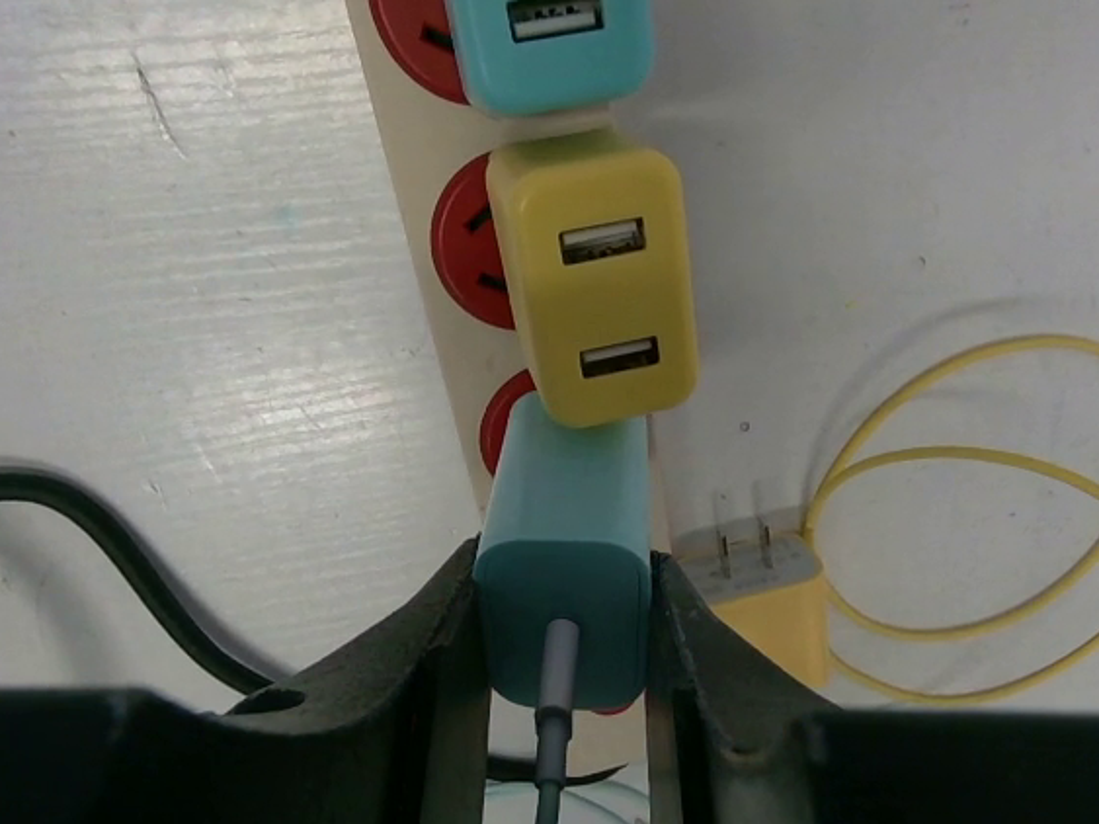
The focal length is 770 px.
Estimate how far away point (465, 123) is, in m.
0.141
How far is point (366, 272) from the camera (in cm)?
18.1
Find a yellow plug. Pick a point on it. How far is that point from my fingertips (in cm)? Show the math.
Where the fingertips would meet: pixel (577, 564), depth ≈ 14.9 cm
Yellow plug: pixel (586, 206), depth ≈ 10.4 cm
Forward = object depth - fingertip depth = 10.4 - 14.9 = -4.5 cm
Right of the fingertips ≈ 0.3 cm
Down from the fingertips ≈ -5.4 cm
Distance = √(forward² + right² + down²) = √((-4.5)² + 0.3² + (-5.4)²) = 7.0 cm
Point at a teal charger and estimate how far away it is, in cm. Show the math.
Pixel: (565, 537)
Opposite edges: (480, 547), (649, 554)
Apparent size = √((649 - 480)² + (554 - 547)²) = 169 px
Physical size ≈ 2.6 cm
Depth = focal length · physical size / apparent size = 770 · 2.6 / 169 = 11.8 cm
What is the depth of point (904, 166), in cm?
18.9
